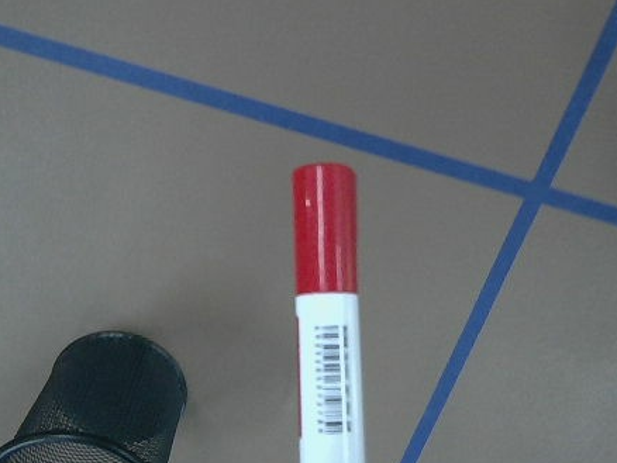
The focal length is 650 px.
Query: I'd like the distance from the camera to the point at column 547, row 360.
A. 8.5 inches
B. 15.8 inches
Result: B
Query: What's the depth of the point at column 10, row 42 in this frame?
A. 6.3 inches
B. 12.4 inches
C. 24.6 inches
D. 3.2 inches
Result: B
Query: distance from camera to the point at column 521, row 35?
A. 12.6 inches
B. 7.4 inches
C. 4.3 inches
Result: A
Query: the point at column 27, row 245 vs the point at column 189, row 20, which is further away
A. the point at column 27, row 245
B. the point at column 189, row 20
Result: A
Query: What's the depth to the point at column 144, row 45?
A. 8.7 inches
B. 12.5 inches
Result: B
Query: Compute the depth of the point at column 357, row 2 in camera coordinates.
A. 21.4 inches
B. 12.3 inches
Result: B
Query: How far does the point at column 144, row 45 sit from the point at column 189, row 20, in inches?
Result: 1.0 inches
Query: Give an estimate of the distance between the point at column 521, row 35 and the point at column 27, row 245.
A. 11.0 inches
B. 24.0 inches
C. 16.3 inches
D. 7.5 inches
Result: A
